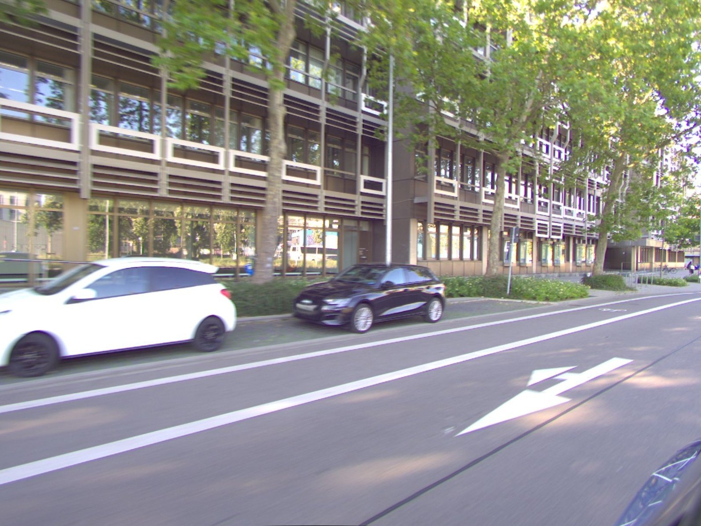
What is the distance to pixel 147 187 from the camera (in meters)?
15.4

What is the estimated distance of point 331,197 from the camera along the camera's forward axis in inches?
864

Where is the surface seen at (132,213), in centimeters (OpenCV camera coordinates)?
(-951, -208, 1829)

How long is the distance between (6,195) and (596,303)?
68.1ft

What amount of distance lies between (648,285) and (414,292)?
2473cm

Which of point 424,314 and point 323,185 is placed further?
point 323,185

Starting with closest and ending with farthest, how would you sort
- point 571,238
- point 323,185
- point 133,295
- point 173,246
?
1. point 133,295
2. point 323,185
3. point 173,246
4. point 571,238

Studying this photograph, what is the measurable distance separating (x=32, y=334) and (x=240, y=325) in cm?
435

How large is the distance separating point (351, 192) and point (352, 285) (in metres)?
14.1

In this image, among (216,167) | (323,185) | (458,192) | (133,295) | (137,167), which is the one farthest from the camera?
(458,192)

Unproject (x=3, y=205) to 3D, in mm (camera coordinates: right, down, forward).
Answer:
(-10598, -1697, 12527)

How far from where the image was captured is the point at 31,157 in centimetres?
1288

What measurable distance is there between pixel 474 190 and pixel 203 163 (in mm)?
16913

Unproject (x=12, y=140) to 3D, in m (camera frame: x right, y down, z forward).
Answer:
(-10.32, -3.58, 12.52)

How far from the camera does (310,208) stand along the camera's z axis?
1962 centimetres

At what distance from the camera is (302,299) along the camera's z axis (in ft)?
30.8

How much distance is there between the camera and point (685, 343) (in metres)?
8.53

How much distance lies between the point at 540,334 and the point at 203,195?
1299 cm

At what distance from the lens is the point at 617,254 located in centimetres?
5616

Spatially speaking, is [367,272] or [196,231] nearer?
[367,272]

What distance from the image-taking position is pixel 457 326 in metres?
10.5

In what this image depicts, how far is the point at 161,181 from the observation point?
14781 millimetres

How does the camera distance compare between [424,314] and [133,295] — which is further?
[424,314]
